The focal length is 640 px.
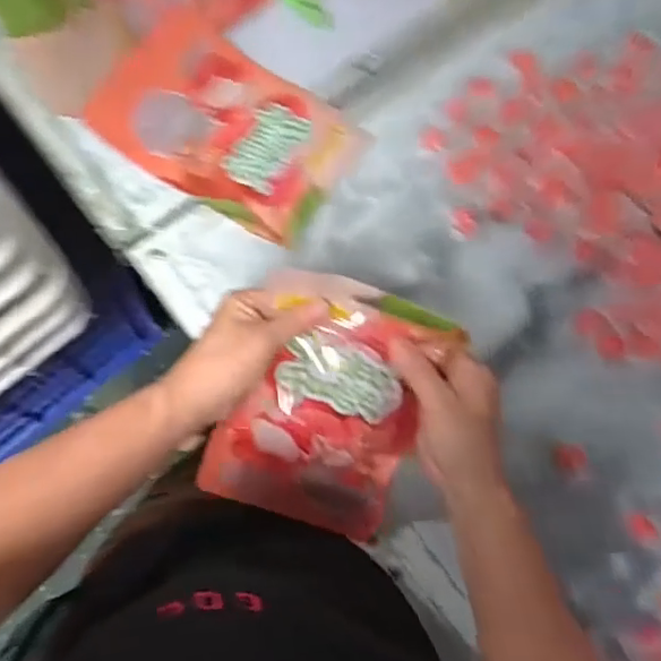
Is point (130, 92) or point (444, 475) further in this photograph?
point (130, 92)

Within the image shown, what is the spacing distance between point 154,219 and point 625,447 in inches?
19.12

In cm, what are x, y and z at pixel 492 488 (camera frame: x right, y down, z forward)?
(11.0, 10.8, 45.7)

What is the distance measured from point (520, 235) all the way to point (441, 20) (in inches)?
10.10

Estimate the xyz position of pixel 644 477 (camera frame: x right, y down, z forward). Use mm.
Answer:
(271, 126, 591)

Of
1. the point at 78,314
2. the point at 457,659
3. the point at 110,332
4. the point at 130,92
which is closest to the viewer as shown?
the point at 457,659

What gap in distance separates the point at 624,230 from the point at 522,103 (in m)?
0.171

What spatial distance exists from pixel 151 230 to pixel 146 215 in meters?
0.016

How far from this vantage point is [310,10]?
702mm

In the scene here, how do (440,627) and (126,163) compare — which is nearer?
(440,627)

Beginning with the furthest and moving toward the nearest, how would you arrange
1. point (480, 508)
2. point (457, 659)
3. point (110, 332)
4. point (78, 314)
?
point (110, 332)
point (78, 314)
point (457, 659)
point (480, 508)

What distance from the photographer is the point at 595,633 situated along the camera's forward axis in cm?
56.7

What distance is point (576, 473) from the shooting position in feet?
1.956

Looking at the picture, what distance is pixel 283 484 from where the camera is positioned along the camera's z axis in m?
0.544

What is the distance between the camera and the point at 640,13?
80.8 cm

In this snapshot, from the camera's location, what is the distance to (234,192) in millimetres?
616

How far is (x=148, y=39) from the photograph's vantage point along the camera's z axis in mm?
605

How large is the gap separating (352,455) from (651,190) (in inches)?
15.70

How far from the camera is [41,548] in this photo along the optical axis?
1.252 ft

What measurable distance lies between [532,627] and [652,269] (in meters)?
0.345

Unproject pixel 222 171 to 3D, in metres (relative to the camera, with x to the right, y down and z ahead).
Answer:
(-0.109, -0.158, 0.618)

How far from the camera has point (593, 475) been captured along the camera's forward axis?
0.597 meters

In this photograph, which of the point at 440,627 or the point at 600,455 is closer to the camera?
the point at 440,627
